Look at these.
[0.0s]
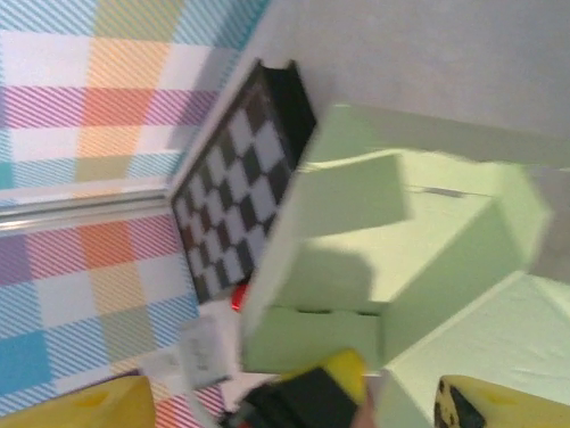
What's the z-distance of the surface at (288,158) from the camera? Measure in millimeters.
424
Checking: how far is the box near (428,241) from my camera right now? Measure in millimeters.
242
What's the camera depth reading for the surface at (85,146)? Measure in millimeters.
675
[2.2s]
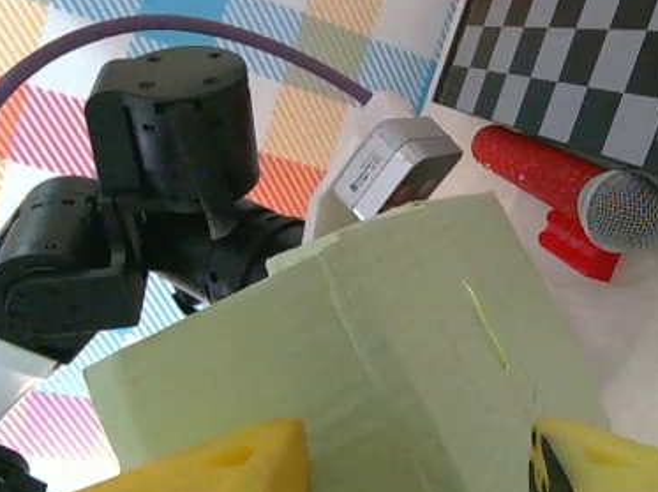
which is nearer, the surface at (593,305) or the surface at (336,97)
surface at (593,305)
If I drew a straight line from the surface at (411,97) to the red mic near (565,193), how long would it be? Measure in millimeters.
465
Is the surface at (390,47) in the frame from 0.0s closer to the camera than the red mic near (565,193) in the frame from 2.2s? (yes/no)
Yes
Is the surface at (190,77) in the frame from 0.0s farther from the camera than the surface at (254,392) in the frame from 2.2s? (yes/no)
Yes
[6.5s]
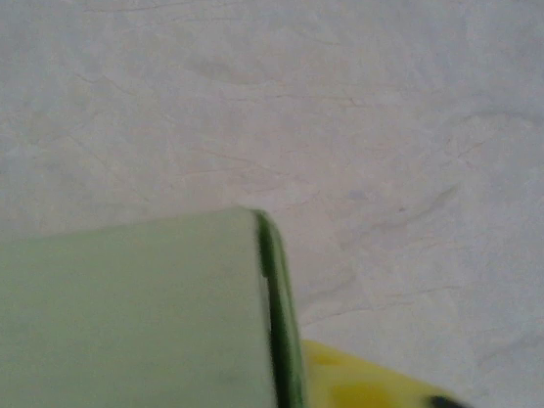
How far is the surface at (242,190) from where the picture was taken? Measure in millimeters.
234
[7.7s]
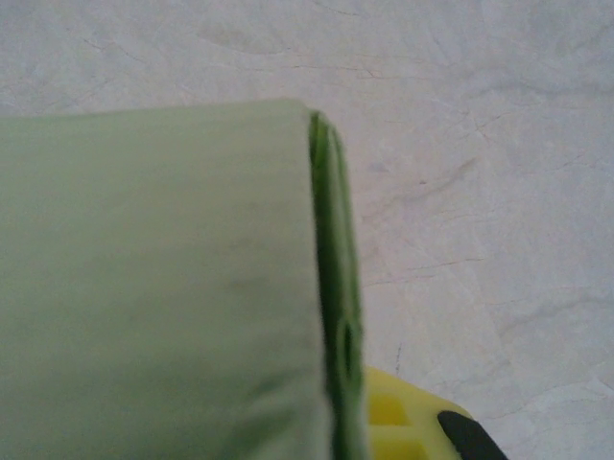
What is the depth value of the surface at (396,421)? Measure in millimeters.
67
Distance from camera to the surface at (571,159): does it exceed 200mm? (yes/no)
Yes
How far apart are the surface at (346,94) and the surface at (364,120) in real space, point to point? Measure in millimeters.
19
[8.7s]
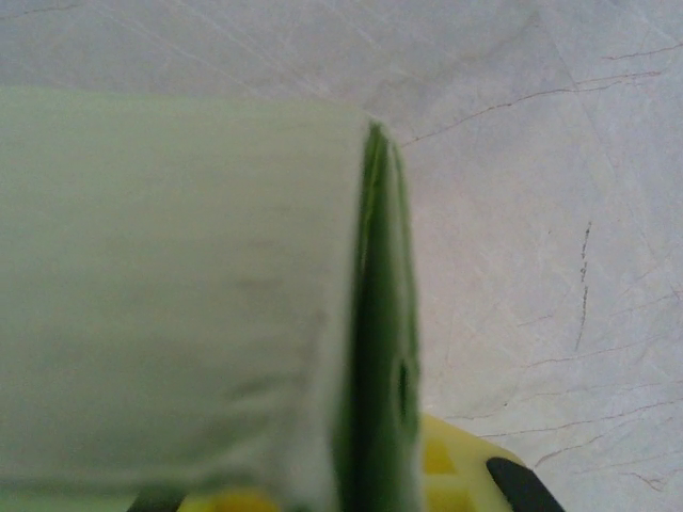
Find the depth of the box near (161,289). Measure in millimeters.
114
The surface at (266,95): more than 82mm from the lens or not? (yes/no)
Yes
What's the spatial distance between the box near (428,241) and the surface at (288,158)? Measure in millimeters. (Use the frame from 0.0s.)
208
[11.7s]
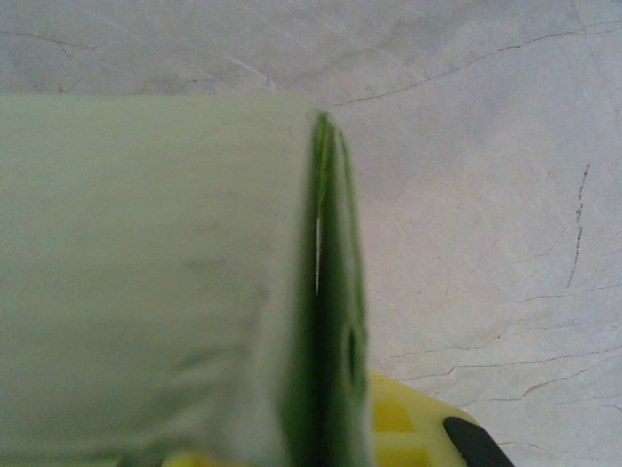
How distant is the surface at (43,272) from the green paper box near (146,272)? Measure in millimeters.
29
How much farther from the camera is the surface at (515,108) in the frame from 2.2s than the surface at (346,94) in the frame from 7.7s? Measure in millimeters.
283
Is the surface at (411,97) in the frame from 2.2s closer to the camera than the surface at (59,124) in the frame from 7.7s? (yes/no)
No
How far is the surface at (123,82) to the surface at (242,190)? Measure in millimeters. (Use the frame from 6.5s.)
91
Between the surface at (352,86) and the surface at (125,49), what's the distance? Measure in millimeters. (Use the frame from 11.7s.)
66
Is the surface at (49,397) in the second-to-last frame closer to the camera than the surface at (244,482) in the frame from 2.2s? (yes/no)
No
